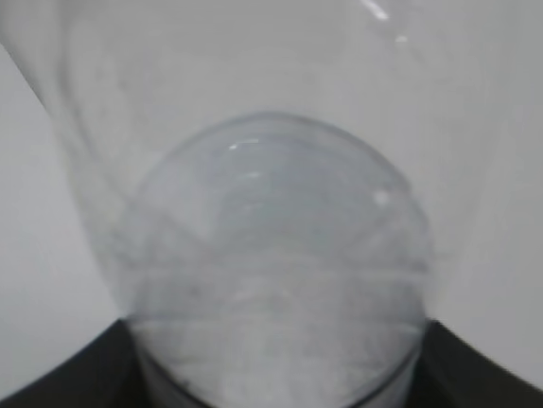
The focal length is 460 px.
Query: So is the spot at pixel (484,260) further from the camera than 130 millimeters, would you say? (yes/no)
Result: yes
Query: Compute the depth of the spot at pixel (533,149) in camera coordinates. Answer in millimetres.
Result: 255
Query: What depth would a depth sensor at the camera report for the spot at pixel (496,322), in millimetres?
Result: 259
Query: Give the 3D distance separating the spot at pixel (533,149) and the spot at pixel (484,260). Answer in millimetres.
Result: 67
Query: Please tell me the depth of the spot at pixel (536,319) as seen from the camera. Answer in millimetres.
Result: 246
Query: Camera distance of the spot at pixel (533,116), in millimetres?
Result: 256
